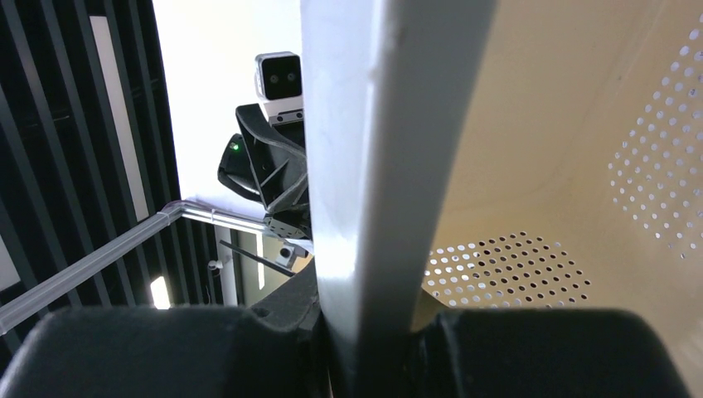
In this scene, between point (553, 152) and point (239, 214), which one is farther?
point (239, 214)

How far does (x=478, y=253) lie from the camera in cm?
26.6

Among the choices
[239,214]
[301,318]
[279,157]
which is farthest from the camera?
[239,214]

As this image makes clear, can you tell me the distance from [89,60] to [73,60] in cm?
7.9

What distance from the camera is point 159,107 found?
2.352 metres

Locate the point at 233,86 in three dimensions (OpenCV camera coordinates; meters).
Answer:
(-0.284, -0.272, 0.833)

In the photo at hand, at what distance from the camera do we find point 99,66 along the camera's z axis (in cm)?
183.4

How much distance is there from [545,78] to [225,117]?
2.624 feet

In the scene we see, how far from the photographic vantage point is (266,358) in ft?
0.140

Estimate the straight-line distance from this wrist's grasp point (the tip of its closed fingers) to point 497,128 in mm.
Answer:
139

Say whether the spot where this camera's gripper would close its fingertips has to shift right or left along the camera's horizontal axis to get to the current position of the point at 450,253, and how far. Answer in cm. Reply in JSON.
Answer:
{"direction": "right", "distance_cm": 7.1}

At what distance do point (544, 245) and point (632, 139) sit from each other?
90mm

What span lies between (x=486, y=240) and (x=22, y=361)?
0.270m

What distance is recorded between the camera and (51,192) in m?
1.763

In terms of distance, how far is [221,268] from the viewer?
10.066 feet

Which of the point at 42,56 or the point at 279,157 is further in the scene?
the point at 42,56

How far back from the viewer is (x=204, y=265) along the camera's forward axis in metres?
3.016

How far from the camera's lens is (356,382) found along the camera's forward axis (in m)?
0.069

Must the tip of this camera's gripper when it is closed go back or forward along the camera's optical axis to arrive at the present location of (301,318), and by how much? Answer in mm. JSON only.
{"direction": "back", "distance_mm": 79}

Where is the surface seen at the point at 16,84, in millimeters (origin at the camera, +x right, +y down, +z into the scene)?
(-1478, -518, 1553)

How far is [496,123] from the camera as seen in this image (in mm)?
227

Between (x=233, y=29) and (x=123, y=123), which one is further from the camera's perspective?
(x=123, y=123)

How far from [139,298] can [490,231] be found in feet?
9.069

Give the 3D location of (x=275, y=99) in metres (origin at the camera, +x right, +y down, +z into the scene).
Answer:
(-0.080, -0.105, 0.361)

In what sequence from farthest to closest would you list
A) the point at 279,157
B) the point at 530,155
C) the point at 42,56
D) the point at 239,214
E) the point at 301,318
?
the point at 42,56
the point at 239,214
the point at 279,157
the point at 530,155
the point at 301,318

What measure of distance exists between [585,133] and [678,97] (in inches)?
1.91

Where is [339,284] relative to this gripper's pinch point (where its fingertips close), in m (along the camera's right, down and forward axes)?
(-0.002, -0.003, -0.084)
